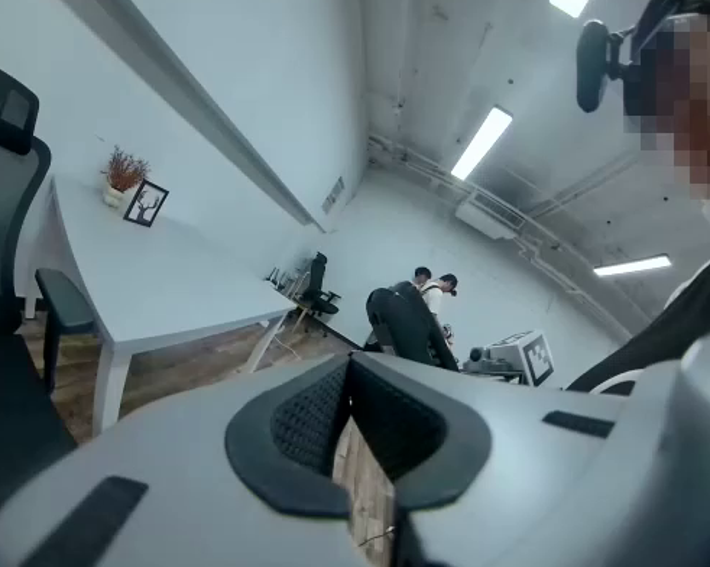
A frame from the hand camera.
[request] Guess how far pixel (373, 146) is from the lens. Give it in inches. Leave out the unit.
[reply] 117.3
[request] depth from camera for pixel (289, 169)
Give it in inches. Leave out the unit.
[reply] 68.1
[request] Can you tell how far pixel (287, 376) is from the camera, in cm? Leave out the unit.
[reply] 8.8
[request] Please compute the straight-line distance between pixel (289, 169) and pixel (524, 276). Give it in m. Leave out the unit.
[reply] 4.019
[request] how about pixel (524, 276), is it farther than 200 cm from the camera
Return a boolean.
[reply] True
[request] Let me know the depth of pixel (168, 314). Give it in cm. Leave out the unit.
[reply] 43.3
